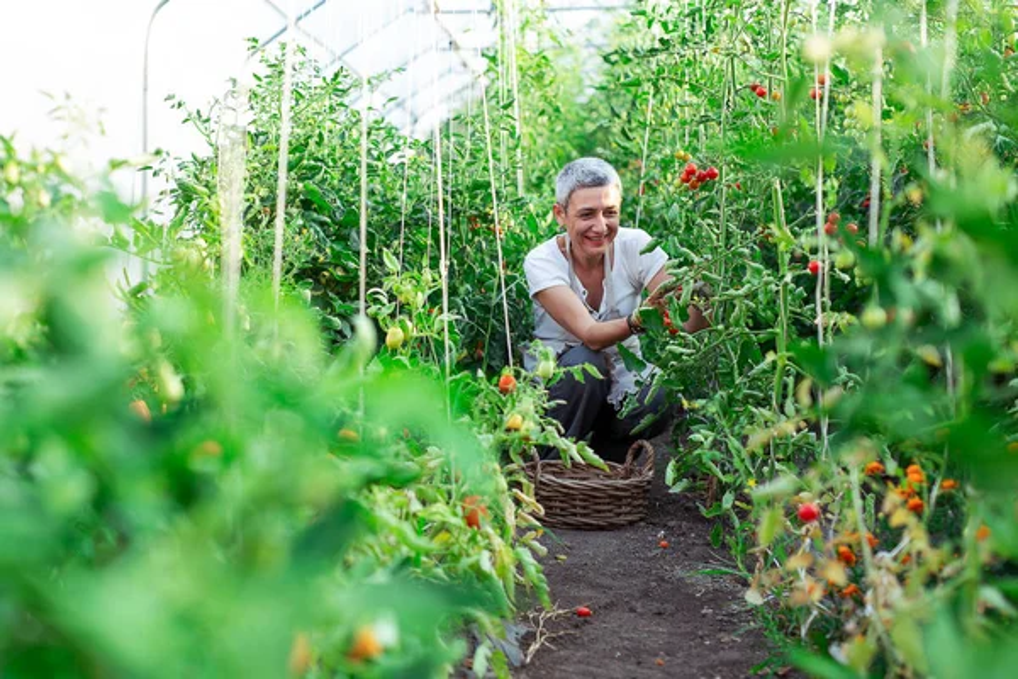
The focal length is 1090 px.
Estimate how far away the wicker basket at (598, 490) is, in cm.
249.6
